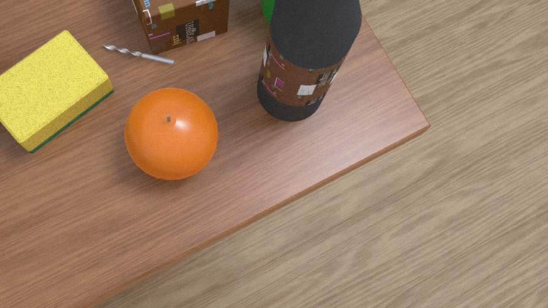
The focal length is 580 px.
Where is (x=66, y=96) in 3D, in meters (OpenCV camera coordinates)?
(-0.165, -0.045, 0.465)

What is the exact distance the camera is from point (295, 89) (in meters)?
0.44

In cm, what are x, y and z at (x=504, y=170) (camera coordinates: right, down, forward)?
(57.3, 4.2, 145.0)

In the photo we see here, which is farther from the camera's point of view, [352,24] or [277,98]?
[277,98]

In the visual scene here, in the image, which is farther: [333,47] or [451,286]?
[451,286]

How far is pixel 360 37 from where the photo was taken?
1.788 feet

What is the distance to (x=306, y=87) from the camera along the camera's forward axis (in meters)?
0.44

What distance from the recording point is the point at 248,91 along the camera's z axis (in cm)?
51.9

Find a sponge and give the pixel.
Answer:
[50, 91]

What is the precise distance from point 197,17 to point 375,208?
0.99m

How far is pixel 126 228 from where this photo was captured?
476 mm

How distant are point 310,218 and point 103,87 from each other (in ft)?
3.07

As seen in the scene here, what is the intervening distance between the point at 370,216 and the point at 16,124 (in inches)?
40.78

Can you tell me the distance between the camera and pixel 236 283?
1308mm

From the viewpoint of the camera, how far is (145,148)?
435 millimetres

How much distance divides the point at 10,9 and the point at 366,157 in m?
0.34

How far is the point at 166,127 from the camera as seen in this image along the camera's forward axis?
0.43m

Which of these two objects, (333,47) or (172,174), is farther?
(172,174)
